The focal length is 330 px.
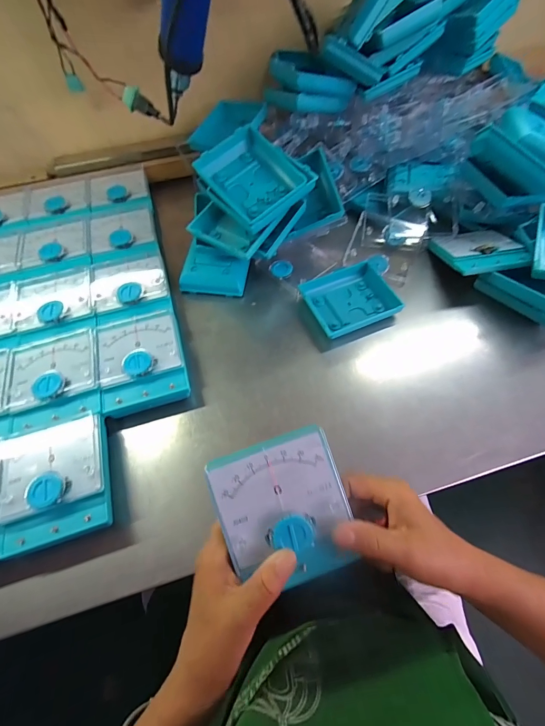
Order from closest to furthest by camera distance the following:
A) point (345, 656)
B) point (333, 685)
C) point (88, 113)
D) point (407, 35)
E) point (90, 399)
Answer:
point (333, 685) → point (345, 656) → point (90, 399) → point (407, 35) → point (88, 113)

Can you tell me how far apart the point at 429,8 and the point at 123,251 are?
0.529 metres

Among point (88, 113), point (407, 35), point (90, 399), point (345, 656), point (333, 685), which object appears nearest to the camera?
point (333, 685)

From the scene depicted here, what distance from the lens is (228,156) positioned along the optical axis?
435mm

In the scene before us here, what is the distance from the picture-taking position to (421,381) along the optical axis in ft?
1.327

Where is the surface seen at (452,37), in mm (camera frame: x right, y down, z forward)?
(292, -529, 539)

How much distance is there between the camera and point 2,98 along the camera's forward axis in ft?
1.700

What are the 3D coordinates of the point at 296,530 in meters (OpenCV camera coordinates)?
(0.018, 0.128, 0.253)

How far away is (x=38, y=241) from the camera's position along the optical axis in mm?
506

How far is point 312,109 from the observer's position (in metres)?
0.518

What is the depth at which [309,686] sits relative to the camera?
250 mm

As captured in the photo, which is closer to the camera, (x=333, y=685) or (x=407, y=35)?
(x=333, y=685)

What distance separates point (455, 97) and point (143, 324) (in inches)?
25.77

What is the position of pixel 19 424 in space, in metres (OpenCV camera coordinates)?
(-0.275, 0.067, 0.361)

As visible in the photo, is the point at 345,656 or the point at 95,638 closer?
the point at 345,656

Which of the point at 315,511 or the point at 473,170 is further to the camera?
the point at 473,170

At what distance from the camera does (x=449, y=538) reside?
0.263 metres

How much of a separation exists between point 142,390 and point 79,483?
110mm

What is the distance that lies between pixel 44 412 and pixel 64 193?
386 mm

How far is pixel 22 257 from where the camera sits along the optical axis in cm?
48.6

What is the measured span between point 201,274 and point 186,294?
0.041 meters

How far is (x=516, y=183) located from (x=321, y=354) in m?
0.337

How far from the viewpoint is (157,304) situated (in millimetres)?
442
